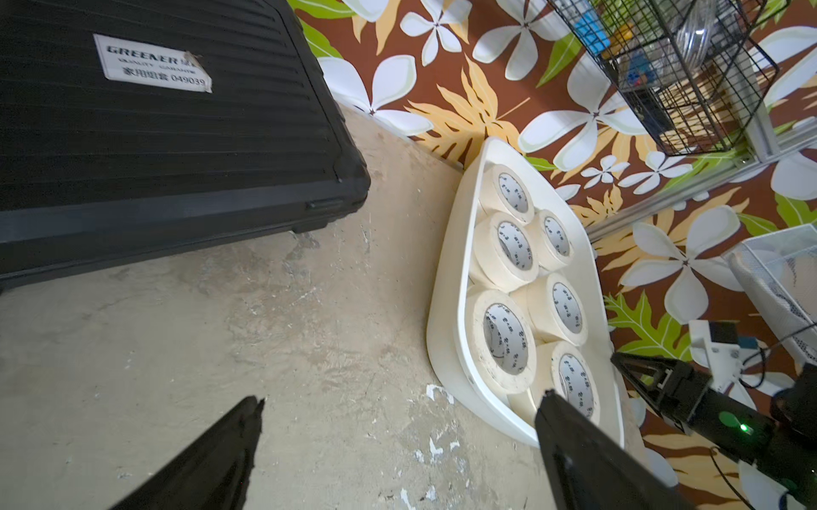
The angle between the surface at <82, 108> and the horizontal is 1 degree.
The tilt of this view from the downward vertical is 44 degrees.
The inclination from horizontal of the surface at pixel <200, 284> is 0 degrees.
